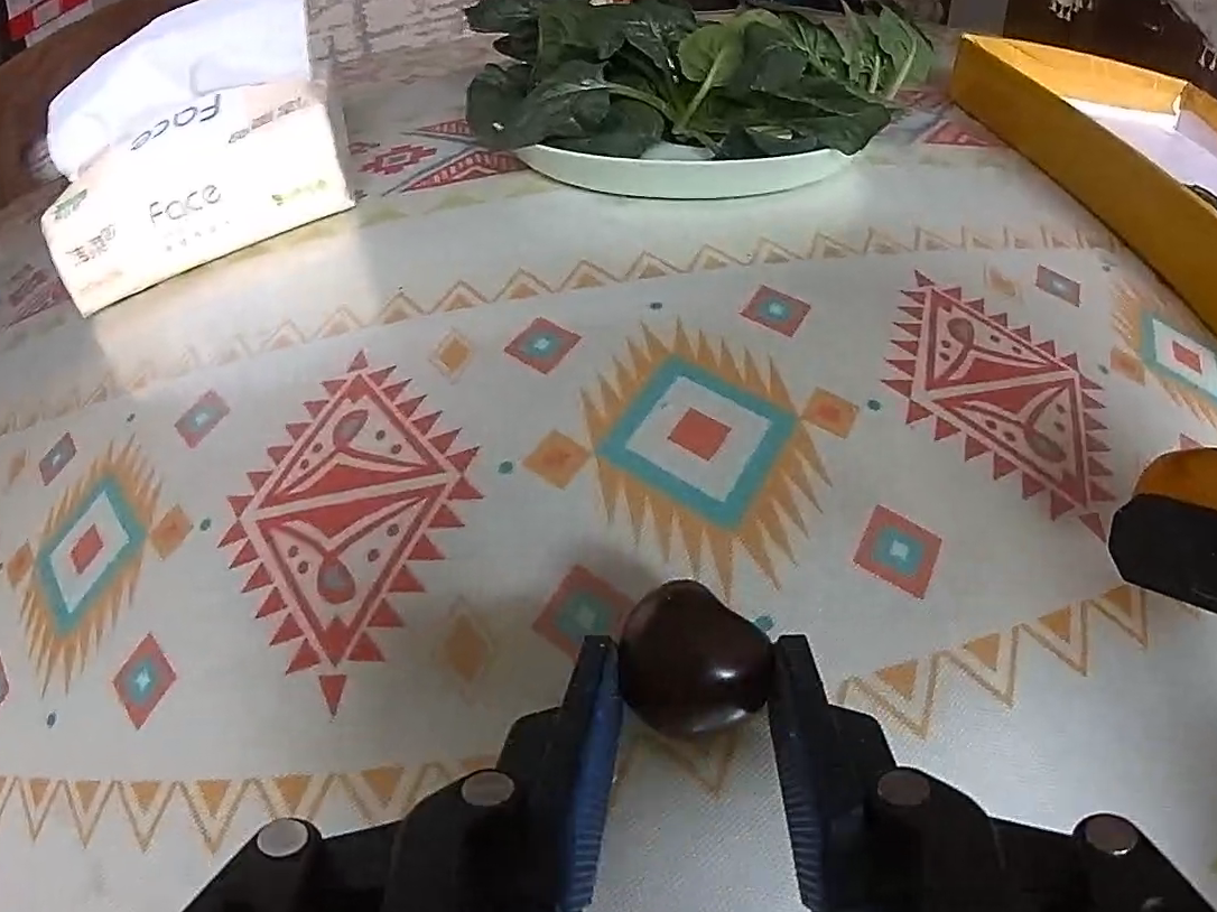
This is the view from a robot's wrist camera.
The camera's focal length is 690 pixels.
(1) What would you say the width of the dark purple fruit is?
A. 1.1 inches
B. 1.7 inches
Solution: A
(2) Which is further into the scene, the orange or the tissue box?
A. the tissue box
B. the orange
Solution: A
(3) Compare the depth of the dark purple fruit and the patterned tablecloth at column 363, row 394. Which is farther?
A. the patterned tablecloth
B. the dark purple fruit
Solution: A
